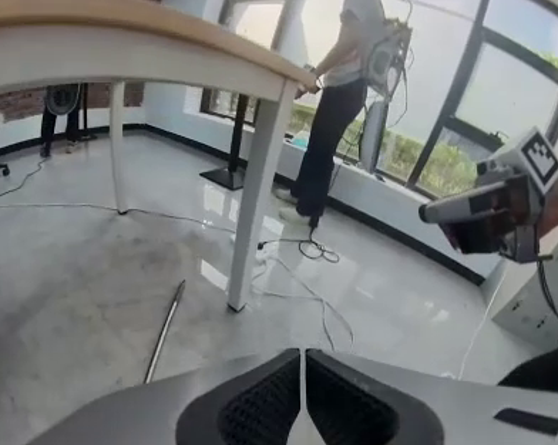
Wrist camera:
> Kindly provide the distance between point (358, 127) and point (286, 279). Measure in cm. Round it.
150 cm
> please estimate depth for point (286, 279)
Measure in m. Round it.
0.92 m
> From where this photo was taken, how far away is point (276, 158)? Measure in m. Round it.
0.48 m
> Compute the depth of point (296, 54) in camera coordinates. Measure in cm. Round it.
181 cm
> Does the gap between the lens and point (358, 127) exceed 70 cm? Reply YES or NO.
YES
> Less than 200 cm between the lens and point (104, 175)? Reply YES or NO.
YES
